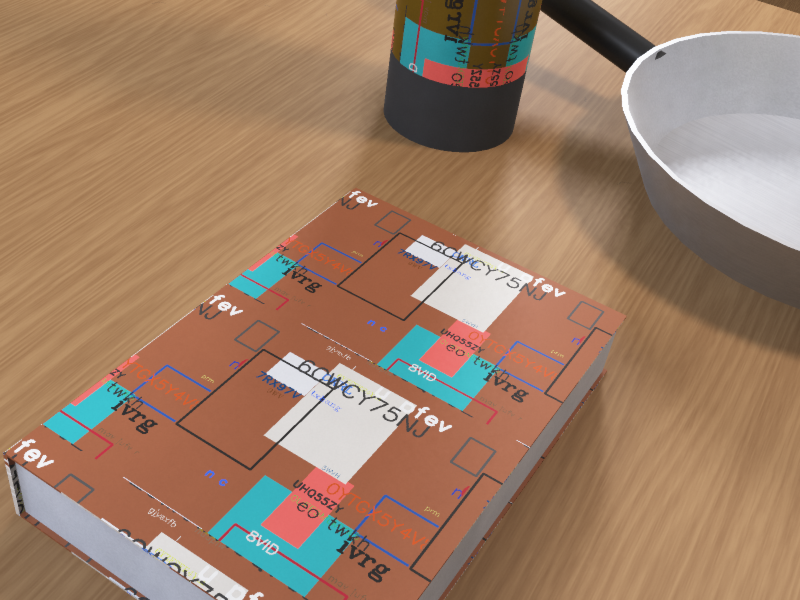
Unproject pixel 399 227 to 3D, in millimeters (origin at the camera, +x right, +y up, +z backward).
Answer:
(0, 31, -430)

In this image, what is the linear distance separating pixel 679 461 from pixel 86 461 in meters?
0.223

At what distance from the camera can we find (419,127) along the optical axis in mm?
538

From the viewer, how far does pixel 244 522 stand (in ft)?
1.003

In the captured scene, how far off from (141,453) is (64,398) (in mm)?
72

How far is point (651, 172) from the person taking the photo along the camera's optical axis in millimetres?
489

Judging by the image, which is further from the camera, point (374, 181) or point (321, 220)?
point (374, 181)

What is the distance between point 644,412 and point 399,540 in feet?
0.477

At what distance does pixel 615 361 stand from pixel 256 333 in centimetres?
15.9

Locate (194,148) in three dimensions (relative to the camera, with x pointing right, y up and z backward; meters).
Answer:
(-0.107, 0.079, -0.515)

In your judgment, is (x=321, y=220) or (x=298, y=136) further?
(x=298, y=136)

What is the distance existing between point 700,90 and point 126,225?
0.346 metres

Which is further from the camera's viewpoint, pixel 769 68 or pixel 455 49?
pixel 769 68

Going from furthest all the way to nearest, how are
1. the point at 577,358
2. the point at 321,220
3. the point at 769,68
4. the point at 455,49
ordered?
1. the point at 769,68
2. the point at 455,49
3. the point at 321,220
4. the point at 577,358

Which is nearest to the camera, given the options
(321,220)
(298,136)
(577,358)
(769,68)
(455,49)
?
(577,358)

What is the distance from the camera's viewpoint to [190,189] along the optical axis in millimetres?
488

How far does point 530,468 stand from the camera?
14.68 inches

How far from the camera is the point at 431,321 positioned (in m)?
0.386

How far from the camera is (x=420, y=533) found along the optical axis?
310mm

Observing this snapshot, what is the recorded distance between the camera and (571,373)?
373 millimetres

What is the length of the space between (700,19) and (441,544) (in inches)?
21.07

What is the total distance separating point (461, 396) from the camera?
35.7 cm

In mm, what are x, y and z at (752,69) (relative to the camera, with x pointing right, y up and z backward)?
(214, 140, -602)
